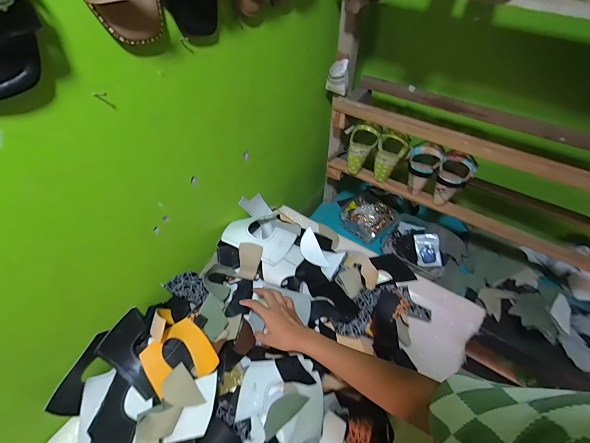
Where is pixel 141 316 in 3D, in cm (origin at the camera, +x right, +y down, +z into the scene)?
(-31.9, 19.8, 60.2)

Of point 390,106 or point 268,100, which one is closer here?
point 268,100

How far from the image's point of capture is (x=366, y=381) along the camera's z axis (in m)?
0.447

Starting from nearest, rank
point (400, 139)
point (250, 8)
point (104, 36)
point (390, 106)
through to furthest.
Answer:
point (104, 36)
point (250, 8)
point (400, 139)
point (390, 106)

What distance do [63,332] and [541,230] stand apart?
133.5 cm

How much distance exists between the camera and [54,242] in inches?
15.47

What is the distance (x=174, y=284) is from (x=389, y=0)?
923mm

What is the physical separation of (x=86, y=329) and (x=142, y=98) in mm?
408

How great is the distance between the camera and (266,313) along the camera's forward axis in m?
0.558

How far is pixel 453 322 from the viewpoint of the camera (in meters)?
0.692

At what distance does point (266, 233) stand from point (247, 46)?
408 millimetres

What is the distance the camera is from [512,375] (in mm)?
1070

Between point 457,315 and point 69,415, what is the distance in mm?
838

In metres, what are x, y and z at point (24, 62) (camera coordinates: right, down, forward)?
(-0.255, -0.150, 0.274)

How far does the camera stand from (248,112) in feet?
2.024

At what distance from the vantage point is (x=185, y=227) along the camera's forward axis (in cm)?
62.1

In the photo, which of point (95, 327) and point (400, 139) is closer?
point (95, 327)

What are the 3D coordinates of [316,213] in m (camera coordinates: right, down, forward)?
(0.084, -0.031, 1.149)

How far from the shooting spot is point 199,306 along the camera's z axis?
2.174 ft

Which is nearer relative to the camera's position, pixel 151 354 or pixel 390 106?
pixel 151 354

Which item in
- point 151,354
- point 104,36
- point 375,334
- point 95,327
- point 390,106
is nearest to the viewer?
point 104,36

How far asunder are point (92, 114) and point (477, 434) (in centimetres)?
55.9

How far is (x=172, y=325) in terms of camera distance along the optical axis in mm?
626
